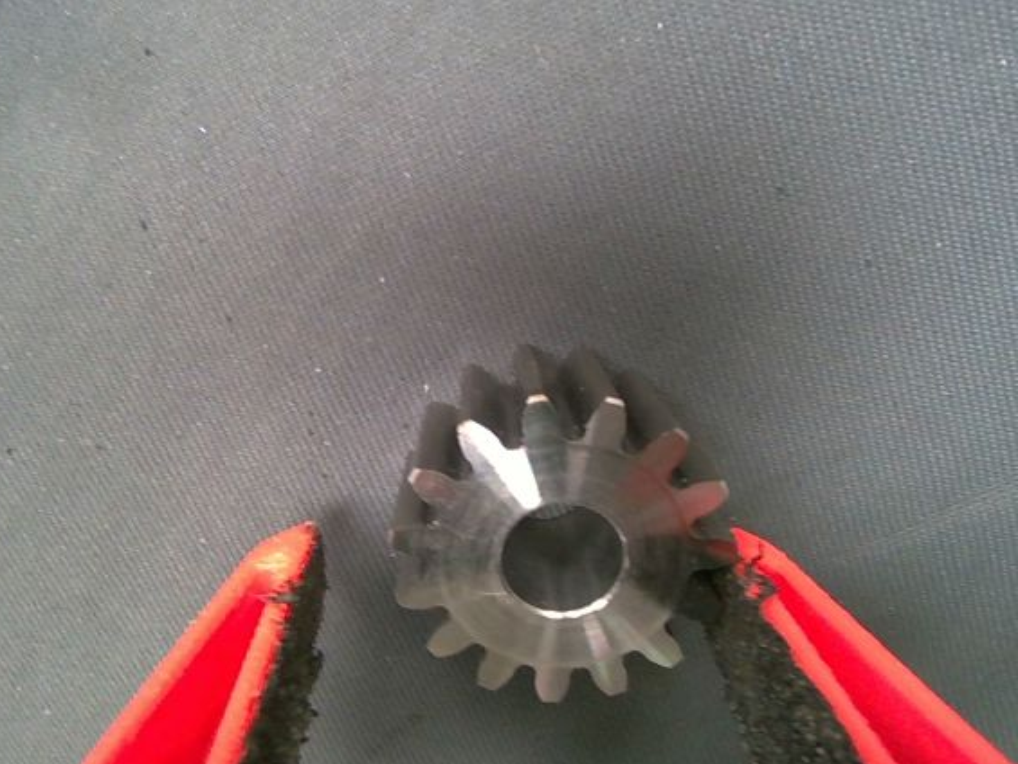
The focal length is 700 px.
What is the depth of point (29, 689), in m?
0.12
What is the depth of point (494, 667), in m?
0.09
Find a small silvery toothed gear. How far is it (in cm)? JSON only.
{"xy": [575, 512], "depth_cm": 9.0}
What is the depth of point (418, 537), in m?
0.09
